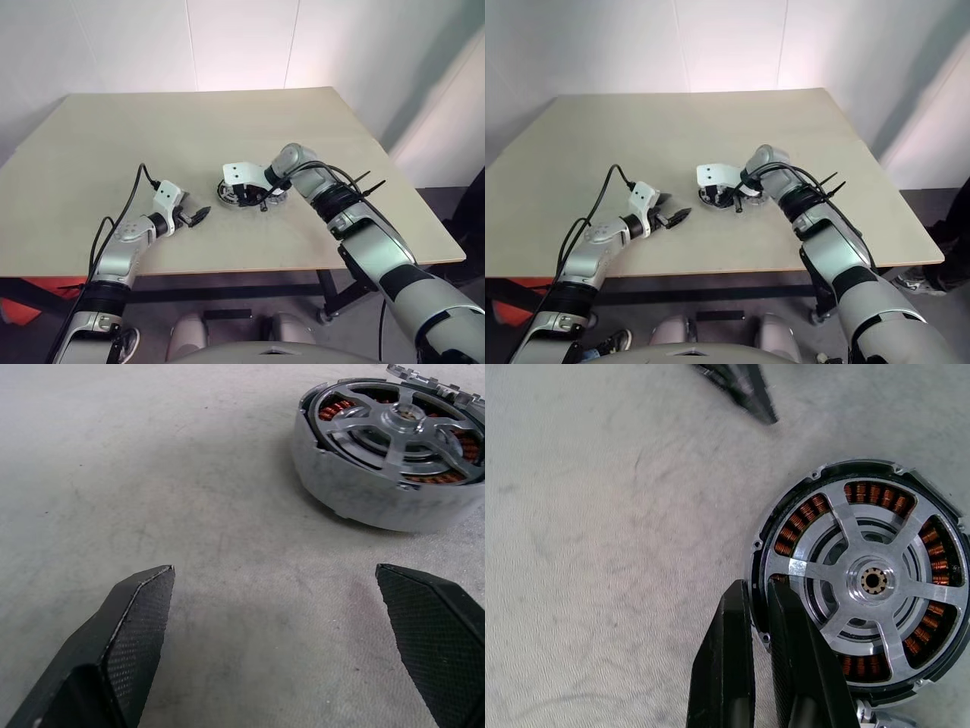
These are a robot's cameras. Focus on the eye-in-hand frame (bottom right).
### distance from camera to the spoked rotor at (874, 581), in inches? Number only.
3.8

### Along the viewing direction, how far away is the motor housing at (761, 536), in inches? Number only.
4.2

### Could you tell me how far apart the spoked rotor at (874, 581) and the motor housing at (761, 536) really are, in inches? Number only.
1.5

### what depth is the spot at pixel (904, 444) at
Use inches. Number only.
5.8

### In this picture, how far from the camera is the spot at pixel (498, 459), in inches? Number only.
5.3

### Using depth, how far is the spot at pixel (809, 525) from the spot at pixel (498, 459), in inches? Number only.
5.5

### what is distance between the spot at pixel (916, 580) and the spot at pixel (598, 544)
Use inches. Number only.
4.9

